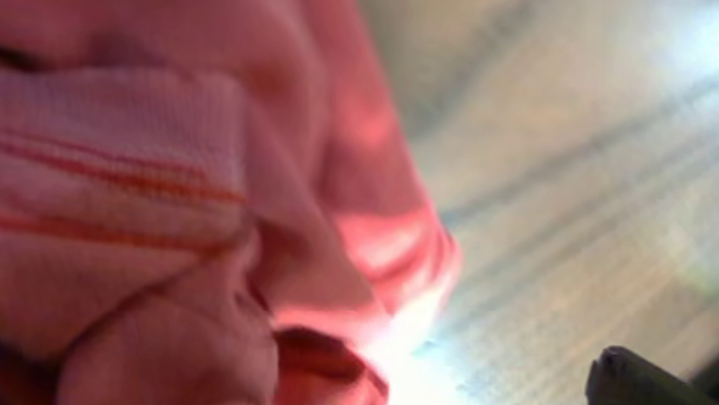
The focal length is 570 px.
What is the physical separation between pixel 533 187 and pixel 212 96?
0.105 meters

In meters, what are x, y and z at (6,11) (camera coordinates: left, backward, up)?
(0.055, -0.087, 0.030)

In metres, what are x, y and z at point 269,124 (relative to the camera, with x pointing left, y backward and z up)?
(0.017, -0.108, 0.015)

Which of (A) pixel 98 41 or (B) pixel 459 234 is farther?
(B) pixel 459 234

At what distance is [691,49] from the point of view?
0.572ft

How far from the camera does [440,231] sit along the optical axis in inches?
5.88

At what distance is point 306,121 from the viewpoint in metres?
0.114

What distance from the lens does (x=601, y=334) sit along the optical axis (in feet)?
0.663

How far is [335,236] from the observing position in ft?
0.389

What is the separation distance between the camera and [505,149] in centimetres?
15.6

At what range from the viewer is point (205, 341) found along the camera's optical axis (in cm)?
8.2

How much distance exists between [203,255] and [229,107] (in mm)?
26

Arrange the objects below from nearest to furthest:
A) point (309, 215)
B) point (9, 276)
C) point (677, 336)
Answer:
point (9, 276), point (309, 215), point (677, 336)

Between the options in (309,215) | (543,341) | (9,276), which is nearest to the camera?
(9,276)

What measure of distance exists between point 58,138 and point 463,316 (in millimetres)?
123

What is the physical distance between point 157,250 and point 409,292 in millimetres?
75

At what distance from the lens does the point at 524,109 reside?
0.506 feet

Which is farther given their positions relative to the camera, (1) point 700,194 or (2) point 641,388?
(1) point 700,194

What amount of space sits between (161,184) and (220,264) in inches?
0.60

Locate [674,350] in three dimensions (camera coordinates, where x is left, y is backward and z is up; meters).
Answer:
(-0.126, -0.227, -0.059)

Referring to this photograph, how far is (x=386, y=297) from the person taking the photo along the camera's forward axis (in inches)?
5.52
